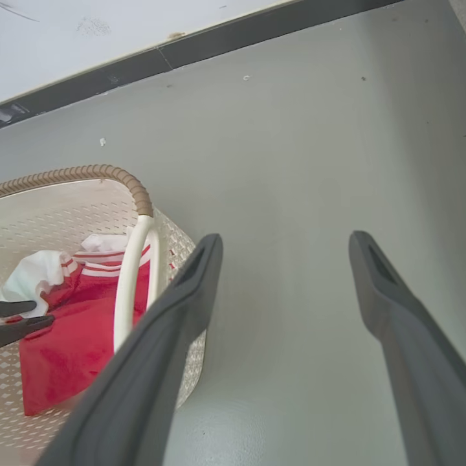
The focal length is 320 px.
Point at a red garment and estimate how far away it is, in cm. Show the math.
Location: (68, 350)
Opposite edges: (60, 402), (75, 254)
Size in the image = √((75 - 60)² + (402 - 254)²) = 149 px
Actual size ≈ 15.0 cm
Distance = focal length · actual size / size in the image = 320 · 15.0 / 149 = 32.2 cm
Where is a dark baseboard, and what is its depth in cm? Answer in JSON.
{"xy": [272, 23], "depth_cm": 45.6}
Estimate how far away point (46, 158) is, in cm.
52.4
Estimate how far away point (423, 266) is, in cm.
31.3
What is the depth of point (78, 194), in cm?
29.3
